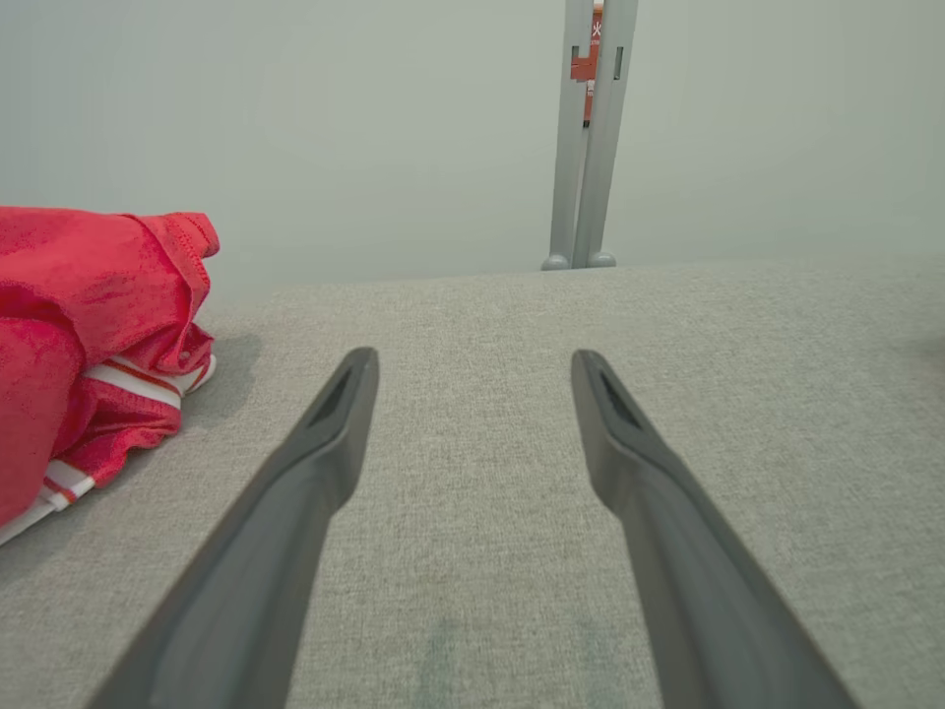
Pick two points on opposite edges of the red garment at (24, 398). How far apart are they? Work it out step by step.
Actual size ≈ 12.4 cm
Edge pixels: (24, 208), (24, 510)
Size in pixels = 510 − 208 = 302 px
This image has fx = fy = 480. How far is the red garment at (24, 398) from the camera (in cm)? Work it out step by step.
Depth = focal length × actual size / size in pixels = 480 × 12.4 / 302 = 19.7 cm
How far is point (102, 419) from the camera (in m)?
0.222
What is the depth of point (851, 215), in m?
0.677
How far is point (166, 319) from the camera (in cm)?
21.3
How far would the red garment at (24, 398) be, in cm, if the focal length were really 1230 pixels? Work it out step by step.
Depth = focal length × actual size / size in pixels = 1230 × 12.4 / 302 = 50.5 cm
